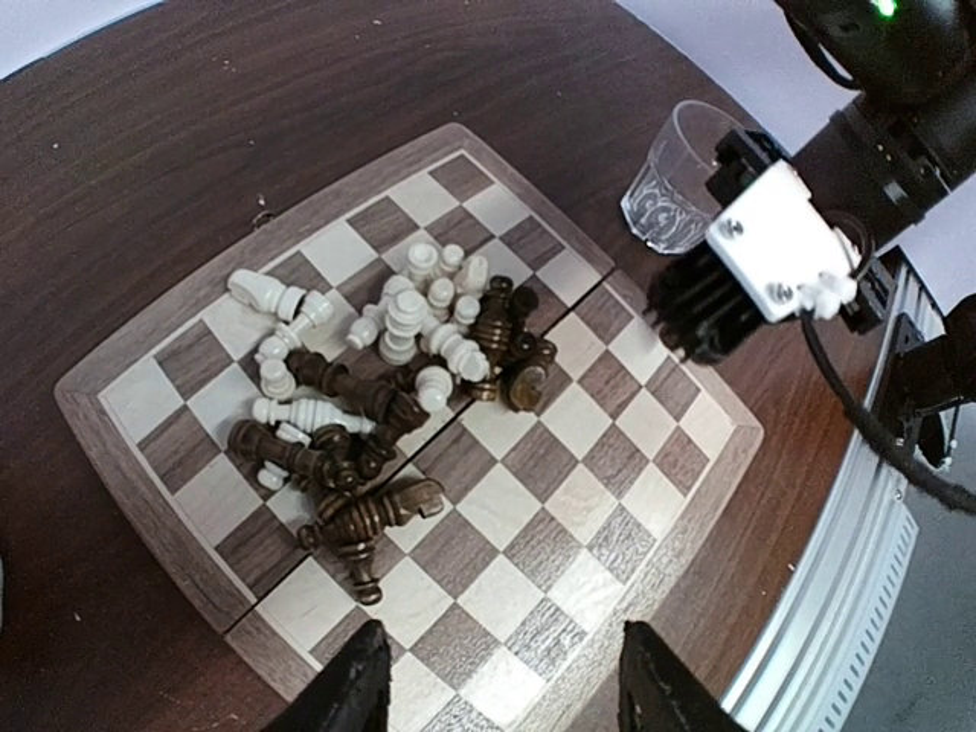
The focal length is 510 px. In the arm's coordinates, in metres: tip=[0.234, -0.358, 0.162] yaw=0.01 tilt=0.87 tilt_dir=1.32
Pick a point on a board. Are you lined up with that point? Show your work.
Board: at (584, 499)
Spot straight below the gripper: (418, 615)
Gap right in the picture ≈ 0.079 m
Gap up in the picture ≈ 0.056 m
Picture right, in the arm's axes = (cos(yaw), sin(yaw)) = (cos(0.01), sin(0.01)) = (1.000, 0.010)
Picture up, in the arm's axes = (-sin(yaw), cos(yaw)) = (-0.010, 1.000)
Move = gap right × picture right + gap up × picture up = 0.079 × (1.000, 0.010) + 0.056 × (-0.010, 1.000) = (0.078, 0.057) m
New position = tip + move = (0.234, -0.358) + (0.078, 0.057) = (0.312, -0.301) m
Length of the move = √(0.078² + 0.057²) = 0.097 m
Lined up (within 0.02 m)? 0.097 ≥ 0.02, so no
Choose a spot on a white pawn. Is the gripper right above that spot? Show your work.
White pawn: at (435, 385)
Spot straight below the gripper: (418, 615)
Gap right in the picture ≈ -0.003 m
Gap up in the picture ≈ 0.093 m
Picture right, in the arm's axes = (cos(yaw), sin(yaw)) = (cos(0.01), sin(0.01)) = (1.000, 0.010)
Picture up, in the arm's axes = (-sin(yaw), cos(yaw)) = (-0.010, 1.000)
Move = gap right × picture right + gap up × picture up = -0.003 × (1.000, 0.010) + 0.093 × (-0.010, 1.000) = (-0.004, 0.093) m
New position = tip + move = (0.234, -0.358) + (-0.004, 0.093) = (0.230, -0.265) m
Length of the move = √((-0.004)² + 0.093²) = 0.093 m
Lined up (within 0.02 m)? 0.093 ≥ 0.02, so no
